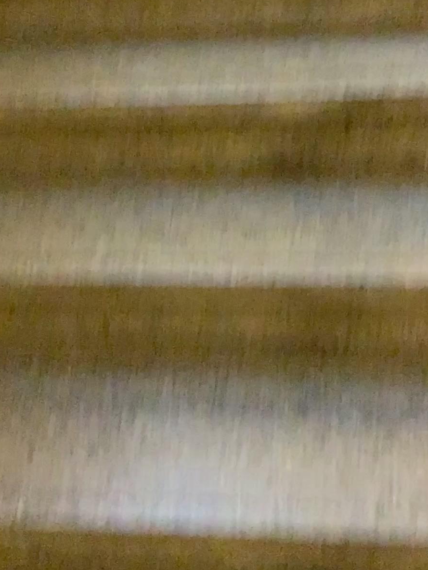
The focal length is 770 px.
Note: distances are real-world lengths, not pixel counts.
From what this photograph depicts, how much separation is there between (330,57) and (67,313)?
68 cm

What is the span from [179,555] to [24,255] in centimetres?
52

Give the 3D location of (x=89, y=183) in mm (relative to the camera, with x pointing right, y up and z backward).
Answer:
(-236, 192, -1444)

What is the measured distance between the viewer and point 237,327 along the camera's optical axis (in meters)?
1.22

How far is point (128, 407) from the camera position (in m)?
1.18

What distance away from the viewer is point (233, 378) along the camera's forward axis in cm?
121

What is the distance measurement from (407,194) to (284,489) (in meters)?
0.57

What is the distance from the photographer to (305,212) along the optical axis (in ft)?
4.25

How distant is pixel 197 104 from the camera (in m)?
1.32

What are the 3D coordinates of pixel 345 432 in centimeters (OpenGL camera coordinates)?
(19, -21, -109)

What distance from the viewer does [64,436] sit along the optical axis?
1.14 m

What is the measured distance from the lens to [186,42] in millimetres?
1539

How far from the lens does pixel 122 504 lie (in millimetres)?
1030

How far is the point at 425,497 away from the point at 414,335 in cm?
27

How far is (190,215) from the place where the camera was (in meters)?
1.32

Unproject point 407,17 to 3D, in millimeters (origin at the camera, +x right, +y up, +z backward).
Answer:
(372, 515, -1432)
